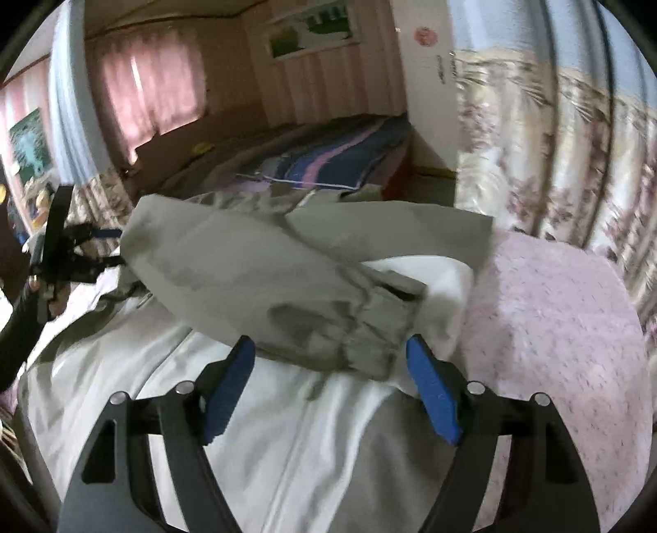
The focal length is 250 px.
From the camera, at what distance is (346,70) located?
2301 mm

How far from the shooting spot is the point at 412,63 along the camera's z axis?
1.575 metres

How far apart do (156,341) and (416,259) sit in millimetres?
273

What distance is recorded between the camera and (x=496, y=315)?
7.39 inches

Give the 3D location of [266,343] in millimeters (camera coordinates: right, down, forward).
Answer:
(-45, 53, 173)

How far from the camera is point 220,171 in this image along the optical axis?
169.2cm

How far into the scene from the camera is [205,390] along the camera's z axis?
6.9 centimetres

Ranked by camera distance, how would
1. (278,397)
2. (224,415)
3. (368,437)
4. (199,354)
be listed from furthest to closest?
(199,354) > (278,397) > (368,437) > (224,415)

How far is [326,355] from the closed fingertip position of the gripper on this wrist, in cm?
4.4

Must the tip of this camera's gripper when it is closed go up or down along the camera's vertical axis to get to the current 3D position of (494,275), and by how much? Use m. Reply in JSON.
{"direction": "up", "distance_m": 0.031}

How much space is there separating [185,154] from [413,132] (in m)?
2.422

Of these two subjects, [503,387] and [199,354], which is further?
[199,354]

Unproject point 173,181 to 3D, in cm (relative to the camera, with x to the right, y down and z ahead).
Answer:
(-148.8, -84.4, 198.2)

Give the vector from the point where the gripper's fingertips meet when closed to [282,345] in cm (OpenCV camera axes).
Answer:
(-3.4, 1.7, 4.2)

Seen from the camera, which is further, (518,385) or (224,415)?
(518,385)

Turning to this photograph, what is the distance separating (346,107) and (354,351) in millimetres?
3236

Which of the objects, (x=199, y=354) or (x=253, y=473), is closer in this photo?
(x=253, y=473)

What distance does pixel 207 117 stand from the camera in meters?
2.420

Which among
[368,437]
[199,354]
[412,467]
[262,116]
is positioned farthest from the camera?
[262,116]

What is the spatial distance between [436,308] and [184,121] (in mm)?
3222

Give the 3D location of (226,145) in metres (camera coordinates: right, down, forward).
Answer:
(-1.144, -1.388, 2.424)

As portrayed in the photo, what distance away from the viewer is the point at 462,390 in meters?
0.069

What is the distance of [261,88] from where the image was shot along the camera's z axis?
285.4cm

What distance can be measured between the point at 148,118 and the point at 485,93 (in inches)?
116.73

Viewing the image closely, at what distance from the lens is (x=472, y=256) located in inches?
9.13

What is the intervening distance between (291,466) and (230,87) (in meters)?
3.780

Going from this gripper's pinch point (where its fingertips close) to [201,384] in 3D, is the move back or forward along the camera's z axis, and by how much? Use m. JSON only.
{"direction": "back", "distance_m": 0.057}
